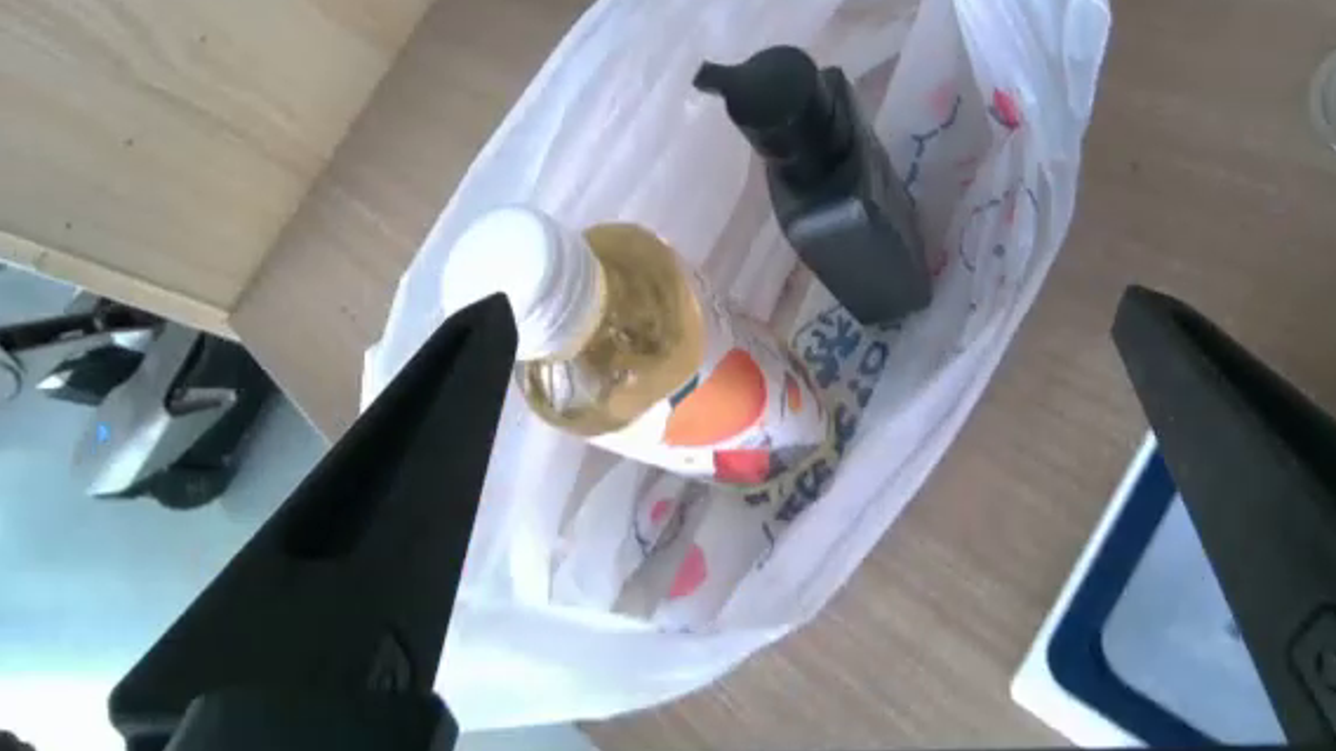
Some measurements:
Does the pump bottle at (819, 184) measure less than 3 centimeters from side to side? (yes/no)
no
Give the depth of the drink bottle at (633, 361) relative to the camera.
The camera is separated from the drink bottle at (633, 361) by 22.0 centimeters.
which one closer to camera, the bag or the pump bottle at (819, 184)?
Of the bag and the pump bottle at (819, 184), the lower depth value goes to the pump bottle.
